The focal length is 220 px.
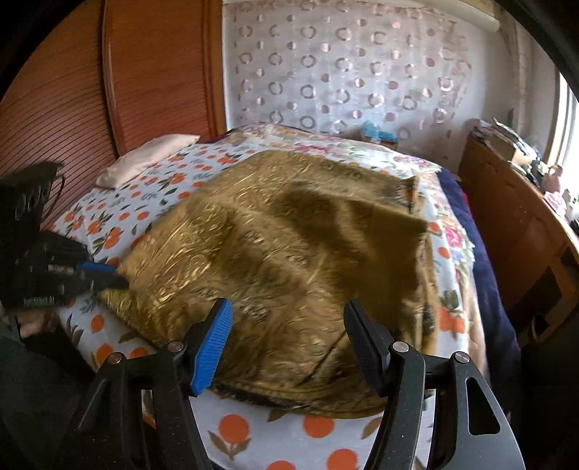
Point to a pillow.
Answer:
(144, 159)

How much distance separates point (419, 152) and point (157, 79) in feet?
6.734

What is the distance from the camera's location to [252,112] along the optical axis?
6.267ft

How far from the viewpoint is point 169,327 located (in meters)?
0.147

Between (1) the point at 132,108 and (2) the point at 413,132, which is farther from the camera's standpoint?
(2) the point at 413,132

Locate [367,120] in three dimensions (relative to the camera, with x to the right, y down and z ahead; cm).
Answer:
(70.6, -111.2, 165.2)

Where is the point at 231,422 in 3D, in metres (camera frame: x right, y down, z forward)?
(-0.038, 0.121, 0.115)

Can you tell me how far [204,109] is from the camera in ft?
3.451

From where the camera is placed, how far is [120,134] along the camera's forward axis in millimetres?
618

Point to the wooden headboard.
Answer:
(108,90)

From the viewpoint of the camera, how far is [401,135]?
1.630 meters

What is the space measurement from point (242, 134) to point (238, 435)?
4.348ft

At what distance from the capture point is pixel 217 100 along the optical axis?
43.74 inches

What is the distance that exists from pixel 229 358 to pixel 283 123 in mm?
2172

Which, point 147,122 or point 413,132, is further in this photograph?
point 413,132

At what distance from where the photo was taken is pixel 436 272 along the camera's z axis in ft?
0.653

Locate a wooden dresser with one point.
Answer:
(518, 224)

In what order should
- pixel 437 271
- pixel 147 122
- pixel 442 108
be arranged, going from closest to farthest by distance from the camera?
pixel 437 271 → pixel 147 122 → pixel 442 108

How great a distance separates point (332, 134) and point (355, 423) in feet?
6.947

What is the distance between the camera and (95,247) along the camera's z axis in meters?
0.233
